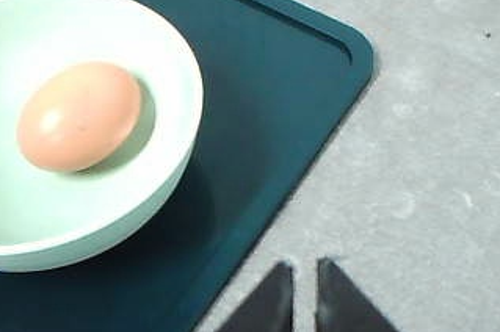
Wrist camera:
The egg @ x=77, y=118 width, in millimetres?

57 mm

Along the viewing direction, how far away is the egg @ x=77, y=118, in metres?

0.307 m

